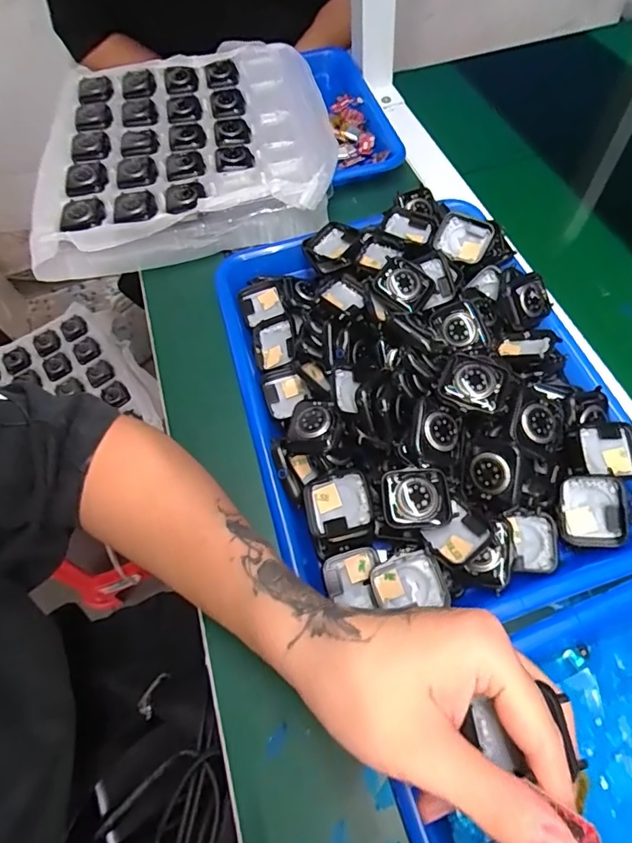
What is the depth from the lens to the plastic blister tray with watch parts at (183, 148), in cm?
54.3
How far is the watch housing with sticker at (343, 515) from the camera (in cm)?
31.6
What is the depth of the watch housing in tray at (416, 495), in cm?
31.0
